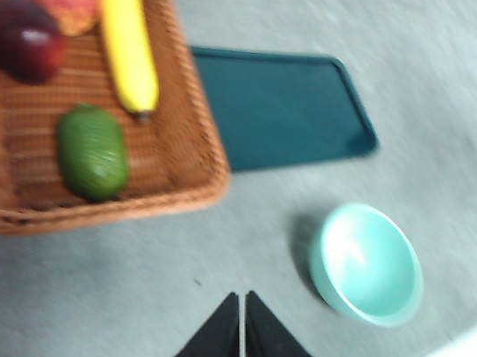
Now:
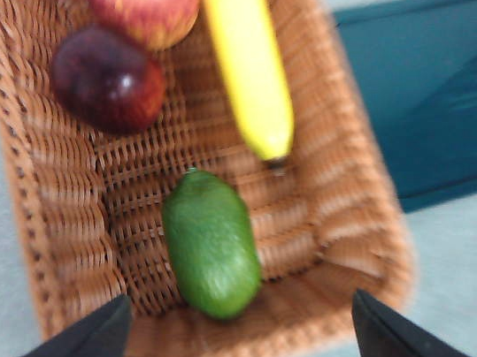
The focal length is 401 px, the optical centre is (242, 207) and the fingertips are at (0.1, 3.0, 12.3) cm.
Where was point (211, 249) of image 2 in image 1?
[95, 144]
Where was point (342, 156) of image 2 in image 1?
[187, 112]
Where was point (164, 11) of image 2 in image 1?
[75, 3]
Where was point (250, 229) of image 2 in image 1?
[123, 142]
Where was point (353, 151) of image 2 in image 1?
[194, 107]
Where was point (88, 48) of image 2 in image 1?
[18, 5]
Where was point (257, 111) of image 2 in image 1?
[134, 78]
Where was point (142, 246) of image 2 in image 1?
[35, 161]
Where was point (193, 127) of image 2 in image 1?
[83, 91]
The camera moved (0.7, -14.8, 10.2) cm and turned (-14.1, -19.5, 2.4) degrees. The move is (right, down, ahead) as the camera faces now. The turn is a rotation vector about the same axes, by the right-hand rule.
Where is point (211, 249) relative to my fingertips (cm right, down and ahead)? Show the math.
In image 1: (95, 144)
Lens distortion: small
With the camera's turn undone = (95, 144) rotated by (14.1, 19.5, -2.4) degrees = (229, 47)
Disparity in y = 47 - 249 = -202 px
Pixels from centre = 47 - 207 = -160 px
Depth = (focal length × move down - pixels from centre × move ahead) / disparity = (401 × (-14.8) - (-160) × 10.2) / (-202) = (-5934.8 - (-1632)) / (-202) = -4302.8 / (-202) = 21.3 cm
Right of the camera = (x - centre x) × depth / focal length = (211 - 242) × 21.3 / 401 = -1.6 cm
Down from the camera = (y - centre y) × depth / focal length = (249 - 207) × 21.3 / 401 = 2.2 cm
From the fingertips = (right, down, depth) - fingertips = (-1.6, 2.2, 21.3) - (0.1, 3.0, 12.3) = (-1.7, -0.8, 9.0) cm
Would the fingertips close on that exact spot? no
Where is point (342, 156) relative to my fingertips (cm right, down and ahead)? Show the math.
In image 1: (187, 112)
Lens distortion: small
With the camera's turn undone = (187, 112) rotated by (14.1, 19.5, -2.4) degrees = (320, -4)
Disparity in y = -4 - 156 = -160 px
Pixels from centre = -4 - 207 = -211 px
Depth = (focal length × move down - pixels from centre × move ahead) / disparity = (401 × (-14.8) - (-211) × 10.2) / (-160) = (-5934.8 - (-2152.2)) / (-160) = -3782.6 / (-160) = 23.6 cm
Right of the camera = (x - centre x) × depth / focal length = (342 - 242) × 23.6 / 401 = 5.9 cm
Down from the camera = (y - centre y) × depth / focal length = (156 - 207) × 23.6 / 401 = -3.0 cm
From the fingertips = (right, down, depth) - fingertips = (5.9, -3.0, 23.6) - (0.1, 3.0, 12.3) = (5.8, -6.0, 11.3) cm
Would the fingertips close on that exact spot? no
